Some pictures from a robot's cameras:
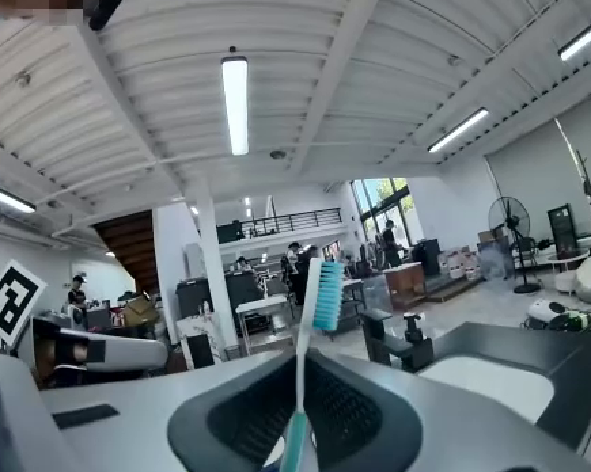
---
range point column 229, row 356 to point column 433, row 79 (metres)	4.42
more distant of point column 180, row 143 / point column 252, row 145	point column 252, row 145
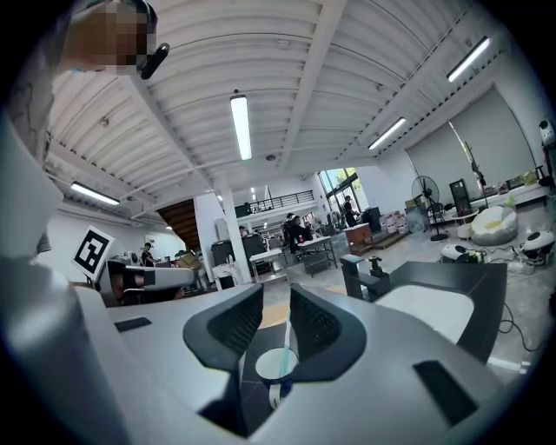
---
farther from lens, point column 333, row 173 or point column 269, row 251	point column 333, row 173
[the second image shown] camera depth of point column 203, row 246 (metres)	3.01
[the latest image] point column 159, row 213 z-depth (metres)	3.21
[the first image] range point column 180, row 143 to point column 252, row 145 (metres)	0.96
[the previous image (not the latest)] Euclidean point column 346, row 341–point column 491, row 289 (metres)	2.87
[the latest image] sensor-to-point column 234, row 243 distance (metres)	2.89
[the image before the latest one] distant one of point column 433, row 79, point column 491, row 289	point column 491, row 289
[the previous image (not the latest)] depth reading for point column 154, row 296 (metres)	3.52
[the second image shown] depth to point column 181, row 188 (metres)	2.84
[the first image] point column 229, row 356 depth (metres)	2.48
